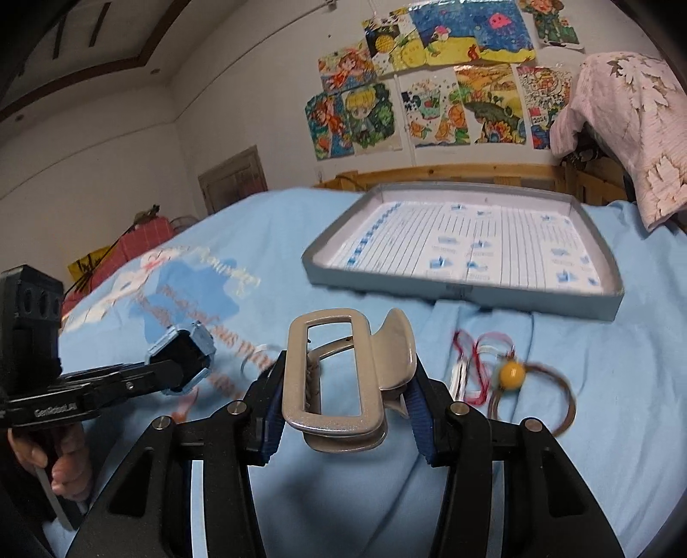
What is the direct line distance between the surface at (222, 242) and the surface at (400, 496)? 44.6 cm
In this picture, how far from the camera is the surface at (400, 496)? 10.0 cm
What's the camera depth reading for the surface at (186, 235)? 54.1 cm
Which is nearest the camera out of the surface at (349, 198) and the surface at (255, 490)? The surface at (255, 490)
From the camera, how far is the surface at (222, 242)? 42.4 cm
nearer the camera? the surface at (569, 317) or the surface at (349, 73) The surface at (569, 317)
Find the distance between the surface at (349, 198) and the surface at (255, 490). 46.7 cm
Quick check: how far is the surface at (186, 235) from the surface at (569, 317)? 69.9 cm
